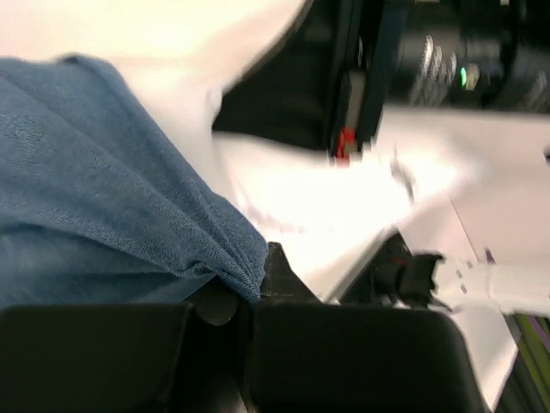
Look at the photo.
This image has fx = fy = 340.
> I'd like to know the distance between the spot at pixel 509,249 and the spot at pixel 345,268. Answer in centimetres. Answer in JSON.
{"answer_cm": 43.1}
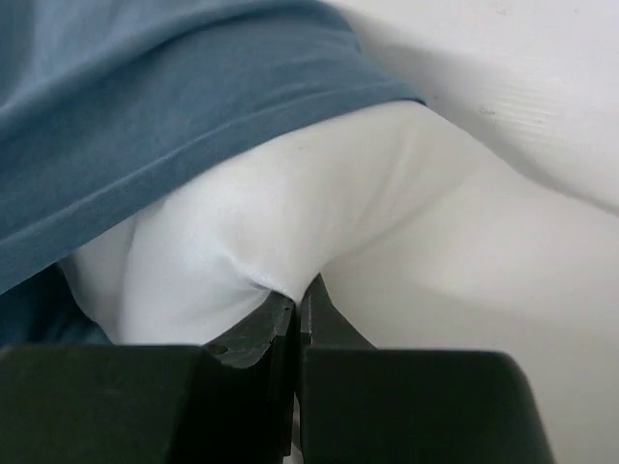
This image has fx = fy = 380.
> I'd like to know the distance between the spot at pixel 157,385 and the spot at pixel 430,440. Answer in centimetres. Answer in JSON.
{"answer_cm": 2.2}
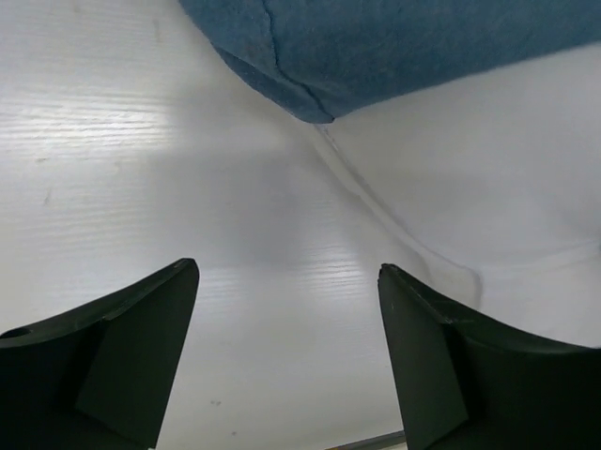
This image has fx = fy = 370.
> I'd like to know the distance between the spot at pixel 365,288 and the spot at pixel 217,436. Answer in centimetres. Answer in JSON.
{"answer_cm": 18.7}
